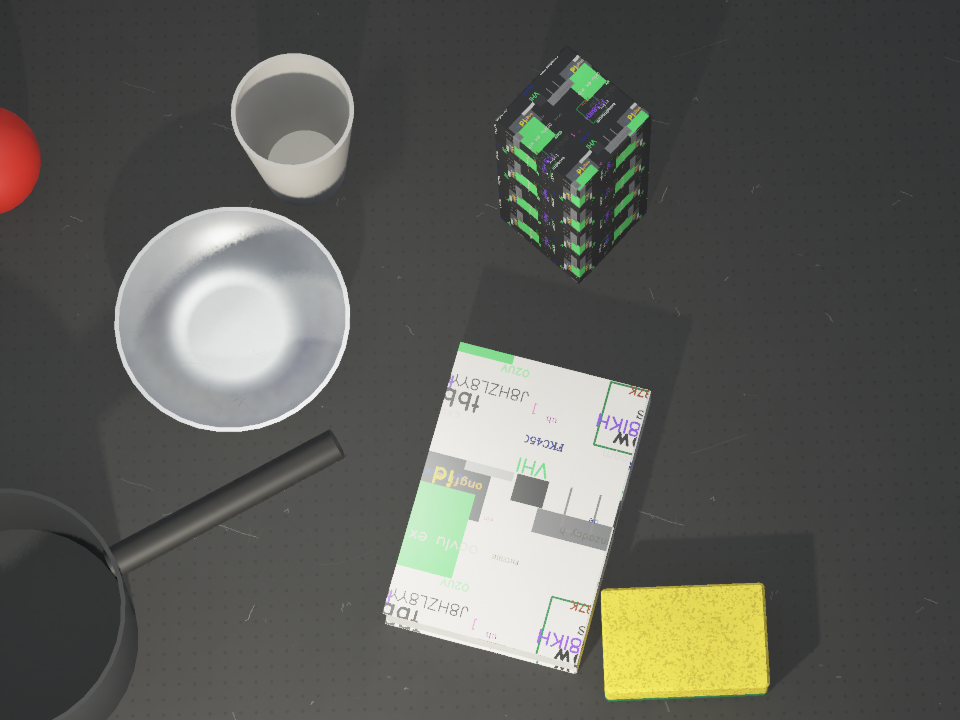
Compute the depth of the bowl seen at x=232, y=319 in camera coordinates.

The bowl seen at x=232, y=319 sits about 2.57 metres away.

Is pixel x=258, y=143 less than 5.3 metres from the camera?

yes

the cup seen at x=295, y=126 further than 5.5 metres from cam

no

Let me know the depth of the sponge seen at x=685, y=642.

Approximately 2.47 metres.

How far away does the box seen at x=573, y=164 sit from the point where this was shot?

The depth is 2.39 metres.

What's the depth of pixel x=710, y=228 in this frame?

Around 2.58 metres.

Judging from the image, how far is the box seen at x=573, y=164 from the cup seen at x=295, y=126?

Just about 0.29 metres.

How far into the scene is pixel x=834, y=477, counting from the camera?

2.53 metres, roughly.

